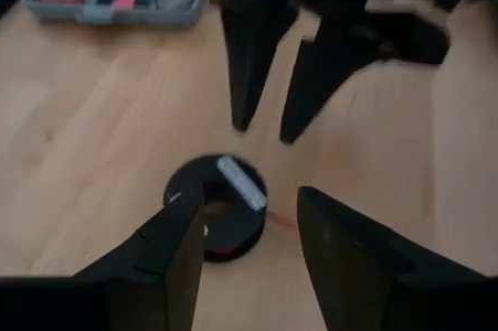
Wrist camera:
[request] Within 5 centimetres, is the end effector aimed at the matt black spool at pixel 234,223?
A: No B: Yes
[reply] A
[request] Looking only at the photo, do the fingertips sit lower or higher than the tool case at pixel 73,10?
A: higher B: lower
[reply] B
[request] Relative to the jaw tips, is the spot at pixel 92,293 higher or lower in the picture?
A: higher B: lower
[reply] B
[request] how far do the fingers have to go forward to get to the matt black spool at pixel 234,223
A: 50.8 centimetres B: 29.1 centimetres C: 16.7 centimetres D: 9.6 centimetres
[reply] D
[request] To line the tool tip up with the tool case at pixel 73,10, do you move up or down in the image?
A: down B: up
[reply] B
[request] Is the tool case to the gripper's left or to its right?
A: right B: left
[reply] B
